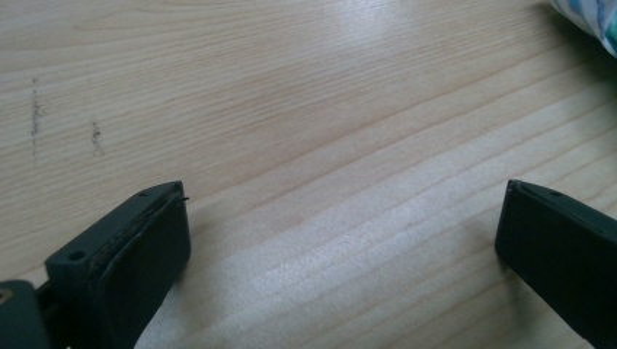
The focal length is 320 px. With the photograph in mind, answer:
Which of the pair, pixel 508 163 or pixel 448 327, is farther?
pixel 508 163

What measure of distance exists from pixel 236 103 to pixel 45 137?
7.2cm

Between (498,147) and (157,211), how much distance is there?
0.111 metres

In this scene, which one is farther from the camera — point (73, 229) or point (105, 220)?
point (73, 229)

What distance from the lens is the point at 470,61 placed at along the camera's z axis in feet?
0.426

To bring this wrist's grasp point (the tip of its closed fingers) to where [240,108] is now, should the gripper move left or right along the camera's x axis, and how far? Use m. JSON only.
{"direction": "left", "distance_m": 0.036}

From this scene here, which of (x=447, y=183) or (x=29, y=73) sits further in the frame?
(x=29, y=73)

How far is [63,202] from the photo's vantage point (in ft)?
0.346

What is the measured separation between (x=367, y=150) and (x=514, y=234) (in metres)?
0.052

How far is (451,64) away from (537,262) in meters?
0.088

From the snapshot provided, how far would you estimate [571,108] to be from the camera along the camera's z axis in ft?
0.390

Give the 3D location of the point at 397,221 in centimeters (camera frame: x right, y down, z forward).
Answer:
(2.9, 1.5, 10.1)

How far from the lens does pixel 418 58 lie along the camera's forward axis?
5.16 inches

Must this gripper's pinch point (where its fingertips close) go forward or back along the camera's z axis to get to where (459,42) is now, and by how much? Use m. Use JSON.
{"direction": "forward", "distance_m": 0.023}

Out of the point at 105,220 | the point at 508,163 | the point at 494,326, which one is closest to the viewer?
the point at 105,220

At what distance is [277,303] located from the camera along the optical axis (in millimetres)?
91

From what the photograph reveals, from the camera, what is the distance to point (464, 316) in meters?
0.089

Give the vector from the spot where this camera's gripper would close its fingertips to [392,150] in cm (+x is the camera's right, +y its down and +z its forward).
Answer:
(2.0, -1.1, 0.1)

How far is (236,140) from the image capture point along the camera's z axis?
0.115 meters

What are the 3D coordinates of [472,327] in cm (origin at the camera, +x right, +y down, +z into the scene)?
(4.6, 4.3, 8.7)

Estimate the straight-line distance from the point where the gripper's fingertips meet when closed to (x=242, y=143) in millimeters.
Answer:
37

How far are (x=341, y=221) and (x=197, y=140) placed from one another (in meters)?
0.060

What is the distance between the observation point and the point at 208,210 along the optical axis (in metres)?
0.104

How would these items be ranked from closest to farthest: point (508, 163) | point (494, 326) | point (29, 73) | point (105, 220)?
point (105, 220)
point (494, 326)
point (508, 163)
point (29, 73)

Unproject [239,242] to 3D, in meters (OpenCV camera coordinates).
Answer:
(-0.022, 0.021, 0.099)

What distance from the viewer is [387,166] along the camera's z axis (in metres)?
0.110

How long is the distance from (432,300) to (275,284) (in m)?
0.046
